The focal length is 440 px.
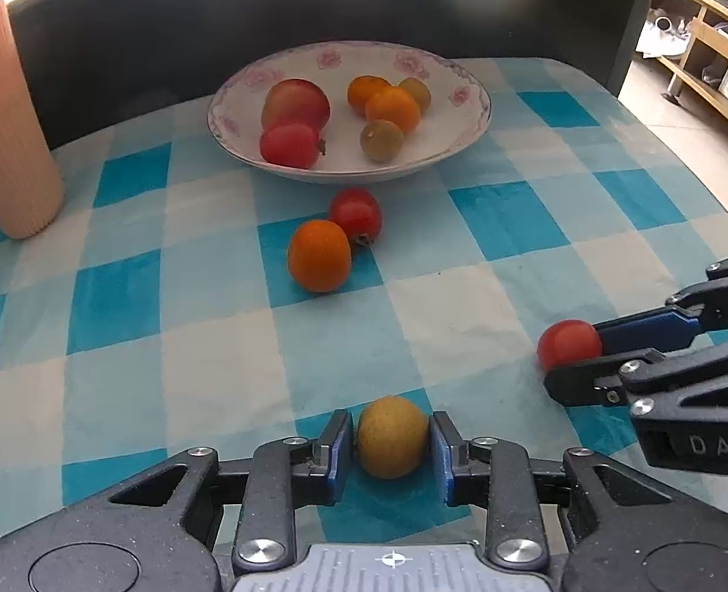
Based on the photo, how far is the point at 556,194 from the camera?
0.255 metres

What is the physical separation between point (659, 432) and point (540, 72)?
1.232ft

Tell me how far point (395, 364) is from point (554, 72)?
347 millimetres

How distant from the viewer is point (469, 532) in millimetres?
144

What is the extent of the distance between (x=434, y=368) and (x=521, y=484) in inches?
4.21

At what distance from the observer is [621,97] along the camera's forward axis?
1.013m

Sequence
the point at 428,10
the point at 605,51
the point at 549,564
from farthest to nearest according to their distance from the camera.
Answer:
1. the point at 605,51
2. the point at 428,10
3. the point at 549,564

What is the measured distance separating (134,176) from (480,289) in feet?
0.789

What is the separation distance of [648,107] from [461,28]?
1.040 metres

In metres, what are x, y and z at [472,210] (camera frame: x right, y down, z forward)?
(0.062, -0.050, 0.245)

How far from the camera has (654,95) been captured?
3.465ft

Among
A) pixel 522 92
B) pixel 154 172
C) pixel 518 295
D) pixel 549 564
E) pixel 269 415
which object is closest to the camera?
pixel 549 564

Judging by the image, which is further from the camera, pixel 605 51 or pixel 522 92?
pixel 605 51

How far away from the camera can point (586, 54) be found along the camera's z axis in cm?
37.1

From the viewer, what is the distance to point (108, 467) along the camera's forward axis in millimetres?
154

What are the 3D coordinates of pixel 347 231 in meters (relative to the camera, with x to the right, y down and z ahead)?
(-0.008, -0.032, 0.213)

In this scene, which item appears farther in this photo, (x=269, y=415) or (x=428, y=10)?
(x=428, y=10)

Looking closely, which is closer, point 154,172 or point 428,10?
point 154,172

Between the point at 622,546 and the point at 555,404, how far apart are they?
13.3 cm

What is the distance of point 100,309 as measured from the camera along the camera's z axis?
0.202 m

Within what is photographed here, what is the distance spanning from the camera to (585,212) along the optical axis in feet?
0.808

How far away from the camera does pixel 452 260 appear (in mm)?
222

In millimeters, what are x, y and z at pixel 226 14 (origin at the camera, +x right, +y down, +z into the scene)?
(-106, -212, 267)
